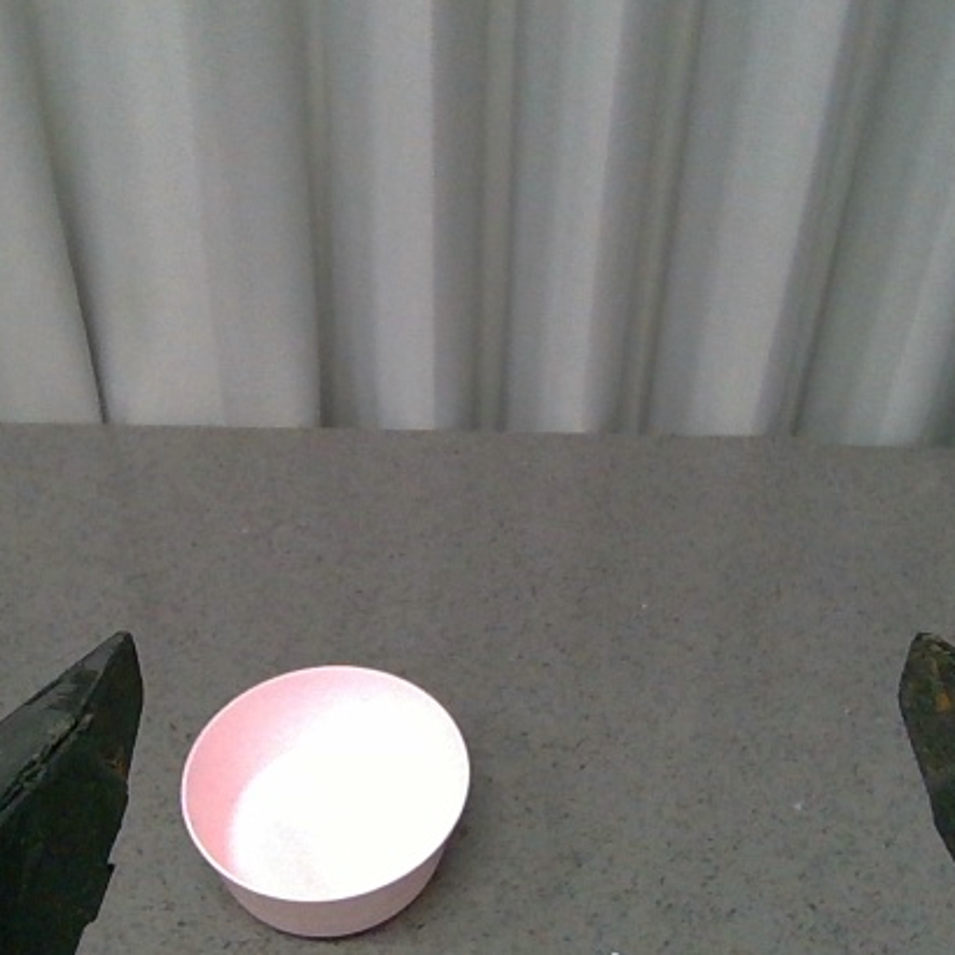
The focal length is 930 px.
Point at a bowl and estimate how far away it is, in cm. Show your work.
Location: (325, 792)
Edge pixels: (231, 891), (428, 694)
Size in the image = sqrt((428 - 231)^2 + (891 - 694)^2) = 279 px
Real size: about 12.3 cm
Distance = focal length * real size / size in the image = 930 * 12.3 / 279 = 41.0 cm
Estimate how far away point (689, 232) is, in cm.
70.1
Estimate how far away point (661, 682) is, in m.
0.503
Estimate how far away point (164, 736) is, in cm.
47.6
